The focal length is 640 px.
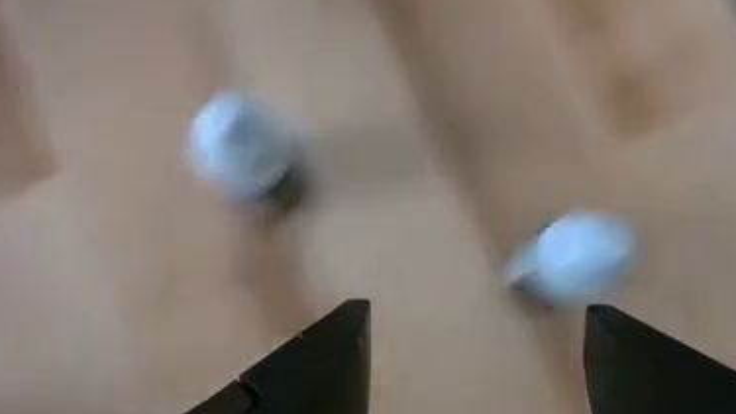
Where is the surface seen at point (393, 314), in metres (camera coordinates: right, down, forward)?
(0.007, 0.026, 0.155)

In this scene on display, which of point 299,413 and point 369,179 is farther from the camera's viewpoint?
point 369,179

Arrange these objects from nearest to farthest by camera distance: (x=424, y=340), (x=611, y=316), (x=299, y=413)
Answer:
1. (x=299, y=413)
2. (x=611, y=316)
3. (x=424, y=340)

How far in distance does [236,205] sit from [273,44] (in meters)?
0.043

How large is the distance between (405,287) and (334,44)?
0.216ft

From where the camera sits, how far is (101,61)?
0.169 m

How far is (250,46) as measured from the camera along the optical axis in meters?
0.169

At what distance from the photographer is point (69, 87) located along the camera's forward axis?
0.553 feet

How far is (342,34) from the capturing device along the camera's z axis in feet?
0.554

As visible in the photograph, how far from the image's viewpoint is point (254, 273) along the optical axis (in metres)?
0.158

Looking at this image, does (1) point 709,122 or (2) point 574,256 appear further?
(1) point 709,122

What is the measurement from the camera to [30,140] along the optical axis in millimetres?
166

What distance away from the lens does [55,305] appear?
159 mm

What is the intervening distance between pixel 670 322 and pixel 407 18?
0.103 meters

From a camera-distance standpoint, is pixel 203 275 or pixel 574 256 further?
pixel 203 275

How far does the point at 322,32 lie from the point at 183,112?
0.041 meters

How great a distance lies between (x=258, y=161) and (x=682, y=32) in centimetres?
12.0

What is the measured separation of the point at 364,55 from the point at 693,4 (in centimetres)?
9.1

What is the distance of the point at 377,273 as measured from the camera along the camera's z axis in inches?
6.17

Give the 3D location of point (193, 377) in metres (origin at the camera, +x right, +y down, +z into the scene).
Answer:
(-0.041, 0.041, 0.154)

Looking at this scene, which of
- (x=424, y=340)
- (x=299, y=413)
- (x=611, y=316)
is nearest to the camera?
(x=299, y=413)

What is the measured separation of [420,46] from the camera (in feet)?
0.549

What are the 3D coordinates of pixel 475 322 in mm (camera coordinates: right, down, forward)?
(27, 28, 154)
